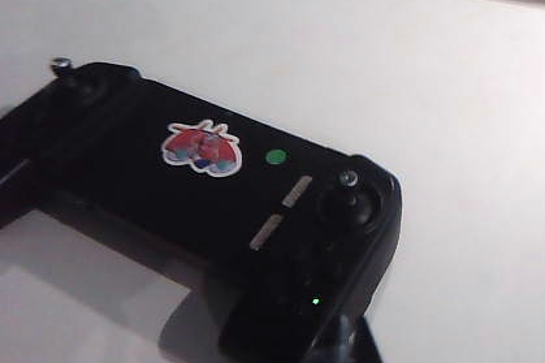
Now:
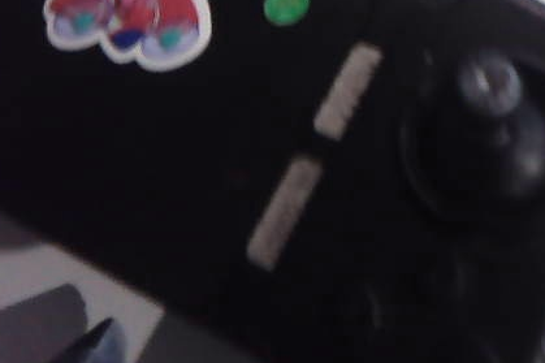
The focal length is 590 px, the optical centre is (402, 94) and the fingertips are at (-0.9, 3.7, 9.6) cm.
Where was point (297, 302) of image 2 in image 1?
[270, 256]
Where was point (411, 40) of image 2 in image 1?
[326, 172]
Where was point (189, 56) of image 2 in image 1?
[231, 173]
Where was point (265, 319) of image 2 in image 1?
[257, 261]
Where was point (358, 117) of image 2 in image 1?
[300, 199]
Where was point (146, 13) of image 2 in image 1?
[212, 154]
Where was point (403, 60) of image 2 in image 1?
[322, 178]
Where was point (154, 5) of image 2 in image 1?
[216, 151]
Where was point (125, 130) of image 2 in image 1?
[199, 198]
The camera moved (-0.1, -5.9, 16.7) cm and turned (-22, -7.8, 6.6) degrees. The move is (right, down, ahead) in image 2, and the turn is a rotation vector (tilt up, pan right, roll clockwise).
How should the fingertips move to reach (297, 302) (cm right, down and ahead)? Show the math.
Match in image 1: (270, 256)
Lens distortion: small
Corrected for the turn = (270, 256) rotated by (22, 7.8, -6.6) degrees = (362, 33)
Shift in y = 33 - 302 = -269 px
Pixels from centre = 33 - 94 = -61 px
Depth = (focal length * move down - pixels from centre * move ahead) / shift = (590 * (-5.9) - (-61) * 16.7) / (-269) = (-3481 - (-1018.7)) / (-269) = -2462.3 / (-269) = 9.2 cm
Right of the camera = (x - centre x) * depth / focal length = (297 - 402) * 9.2 / 590 = -1.6 cm
Down from the camera = (y - centre y) * depth / focal length = (302 - 94) * 9.2 / 590 = 3.2 cm
From the fingertips = (right, down, depth) - fingertips = (-1.6, 3.2, 9.2) - (-0.9, 3.7, 9.6) = (-0.7, -0.5, -0.4) cm
Between the fingers? yes
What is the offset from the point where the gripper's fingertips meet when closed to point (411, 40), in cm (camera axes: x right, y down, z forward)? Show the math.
Match in image 1: (326, 172)
Lens distortion: small
Corrected for the turn = (326, 172) rotated by (22, 7.8, -6.6) degrees = (403, -54)
Shift in y = -54 - 40 = -94 px
Pixels from centre = -54 - 94 = -148 px
Depth = (focal length * move down - pixels from centre * move ahead) / shift = (590 * (-5.9) - (-148) * 16.7) / (-94) = (-3481 - (-2471.6)) / (-94) = -1009.4 / (-94) = 10.7 cm
Right of the camera = (x - centre x) * depth / focal length = (411 - 402) * 10.7 / 590 = 0.2 cm
Down from the camera = (y - centre y) * depth / focal length = (40 - 94) * 10.7 / 590 = -1.0 cm
From the fingertips = (right, down, depth) - fingertips = (0.2, -1.0, 10.7) - (-0.9, 3.7, 9.6) = (1.1, -4.7, 1.1) cm
Between the fingers? no
